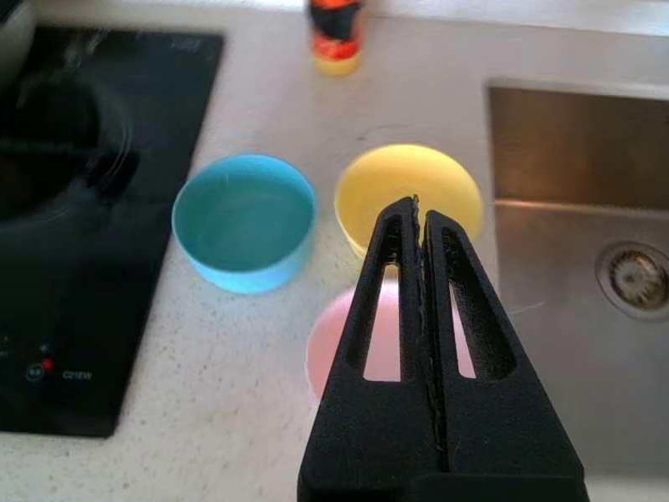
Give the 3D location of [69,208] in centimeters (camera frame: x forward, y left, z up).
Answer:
(46.3, 22.0, 3.5)

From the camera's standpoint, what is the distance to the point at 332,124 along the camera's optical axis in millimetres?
511

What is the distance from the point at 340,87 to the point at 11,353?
360 mm

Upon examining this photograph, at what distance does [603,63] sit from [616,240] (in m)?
0.241

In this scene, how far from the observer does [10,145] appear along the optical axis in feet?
1.657

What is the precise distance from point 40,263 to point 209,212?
134 mm

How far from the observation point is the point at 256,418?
0.376 meters

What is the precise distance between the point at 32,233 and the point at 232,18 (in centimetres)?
30.5

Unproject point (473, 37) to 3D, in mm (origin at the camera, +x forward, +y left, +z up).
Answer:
(595, -156, 239)

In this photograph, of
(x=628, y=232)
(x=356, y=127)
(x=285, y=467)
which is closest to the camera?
(x=285, y=467)

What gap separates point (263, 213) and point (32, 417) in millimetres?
218

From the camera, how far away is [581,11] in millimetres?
600

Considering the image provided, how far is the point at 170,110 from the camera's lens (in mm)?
527

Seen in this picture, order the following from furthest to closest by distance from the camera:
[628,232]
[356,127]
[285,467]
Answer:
1. [628,232]
2. [356,127]
3. [285,467]

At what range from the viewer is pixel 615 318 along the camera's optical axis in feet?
2.095

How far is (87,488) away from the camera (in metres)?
0.361

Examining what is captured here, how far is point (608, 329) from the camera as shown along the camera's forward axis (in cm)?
63.0

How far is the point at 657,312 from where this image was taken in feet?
2.110

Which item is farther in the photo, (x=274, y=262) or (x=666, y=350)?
(x=666, y=350)

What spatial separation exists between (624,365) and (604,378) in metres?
0.031

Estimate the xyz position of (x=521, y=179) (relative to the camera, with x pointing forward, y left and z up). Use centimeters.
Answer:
(69.3, -24.3, 9.3)

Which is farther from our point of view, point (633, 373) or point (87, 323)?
point (633, 373)
